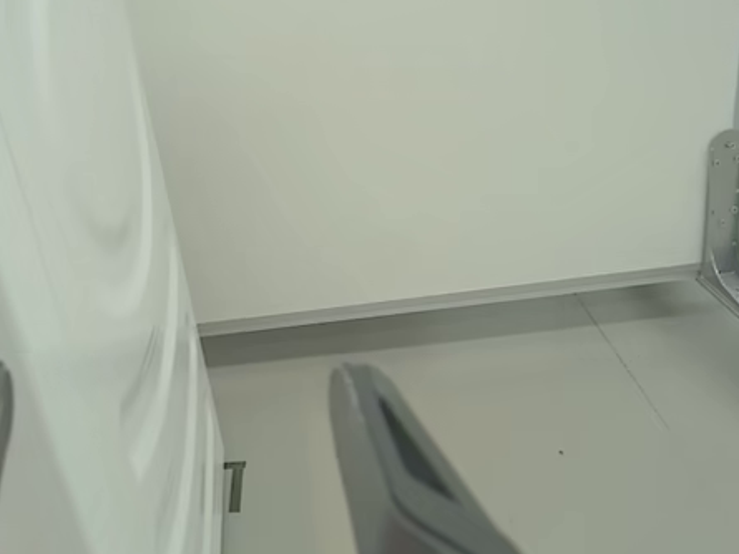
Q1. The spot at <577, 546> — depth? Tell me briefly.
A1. Around 80.0cm.

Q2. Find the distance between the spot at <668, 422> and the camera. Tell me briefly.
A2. Close to 96.0cm.

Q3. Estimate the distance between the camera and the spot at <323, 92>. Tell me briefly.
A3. Maybe 95.5cm.

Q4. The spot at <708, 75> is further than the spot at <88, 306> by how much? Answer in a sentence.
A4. The spot at <708, 75> sits 58.4cm further back.

